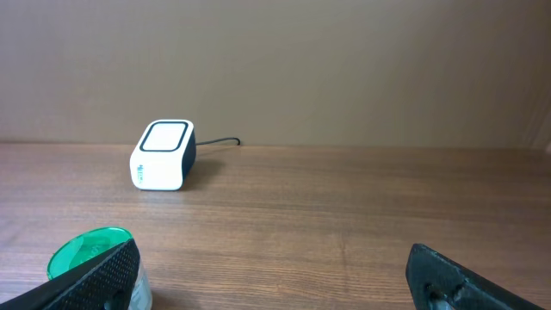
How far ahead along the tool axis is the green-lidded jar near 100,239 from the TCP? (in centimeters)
12.3

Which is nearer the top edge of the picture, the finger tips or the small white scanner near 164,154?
the small white scanner near 164,154

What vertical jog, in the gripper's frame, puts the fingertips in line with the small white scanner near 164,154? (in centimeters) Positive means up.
-12.3

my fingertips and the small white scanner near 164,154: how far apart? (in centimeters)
41.5

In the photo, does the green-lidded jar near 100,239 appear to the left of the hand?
yes

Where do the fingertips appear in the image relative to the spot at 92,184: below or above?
below

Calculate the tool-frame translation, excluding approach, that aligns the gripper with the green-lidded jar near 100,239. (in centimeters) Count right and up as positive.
[-15.7, -10.4]

